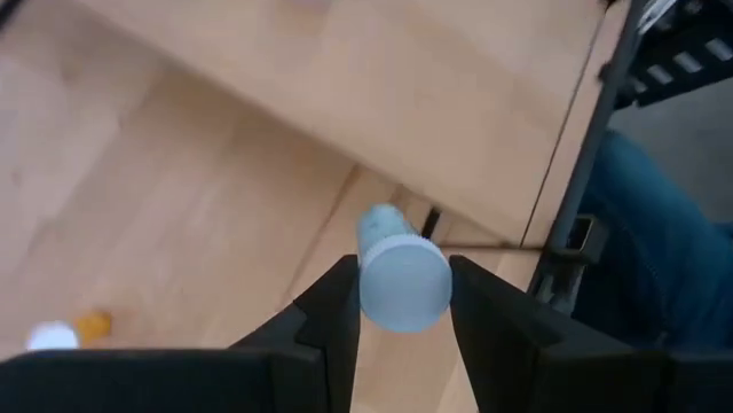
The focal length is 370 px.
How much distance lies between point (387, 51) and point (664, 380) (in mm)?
206

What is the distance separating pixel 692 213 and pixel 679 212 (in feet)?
0.091

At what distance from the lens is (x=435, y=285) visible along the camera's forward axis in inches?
3.72

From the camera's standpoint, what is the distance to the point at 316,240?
0.340 m

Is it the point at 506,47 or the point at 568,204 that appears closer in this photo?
the point at 568,204

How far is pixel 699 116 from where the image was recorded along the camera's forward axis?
55.60 inches

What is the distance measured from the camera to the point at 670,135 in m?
1.369

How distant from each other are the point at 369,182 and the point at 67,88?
0.263m

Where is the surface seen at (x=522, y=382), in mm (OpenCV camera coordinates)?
(26, 30, 64)

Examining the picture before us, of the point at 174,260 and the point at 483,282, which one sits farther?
the point at 174,260

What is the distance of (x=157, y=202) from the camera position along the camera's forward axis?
1.014 feet

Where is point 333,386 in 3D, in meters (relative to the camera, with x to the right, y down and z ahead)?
(-0.007, 0.032, 0.068)

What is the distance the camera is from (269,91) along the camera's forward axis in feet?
0.621

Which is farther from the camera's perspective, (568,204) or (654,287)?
(654,287)

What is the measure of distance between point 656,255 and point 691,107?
3.873ft

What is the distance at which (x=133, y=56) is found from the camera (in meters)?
0.313

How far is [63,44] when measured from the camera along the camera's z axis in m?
0.300

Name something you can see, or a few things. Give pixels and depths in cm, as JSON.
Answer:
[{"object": "pale blue-grey bottle", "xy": [400, 275], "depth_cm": 9.3}]
